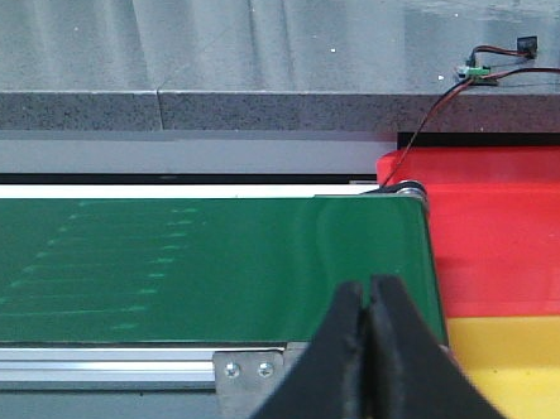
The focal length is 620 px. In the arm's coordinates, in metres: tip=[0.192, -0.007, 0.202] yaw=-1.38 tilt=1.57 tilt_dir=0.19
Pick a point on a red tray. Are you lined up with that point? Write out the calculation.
Red tray: pixel (545, 230)
Spot straight below the gripper: below the picture
Error right in the picture ≈ 0.139 m
Error up in the picture ≈ 0.365 m
Picture right, in the arm's axes = (cos(yaw), sin(yaw)) = (cos(-1.38), sin(-1.38)) = (0.190, -0.982)
Picture up, in the arm's axes = (-sin(yaw), cos(yaw)) = (0.982, 0.190)
Move = error right * picture right + error up * picture up = 0.139 * (0.190, -0.982) + 0.365 * (0.982, 0.190) = (0.385, -0.067) m
New position = tip + move = (0.192, -0.007) + (0.385, -0.067) = (0.577, -0.074) m
Distance to move = sqrt(0.385^2 + (-0.067)^2) = 0.391 m
Lined up (within 0.02 m)? 0.391 >= 0.02, so no
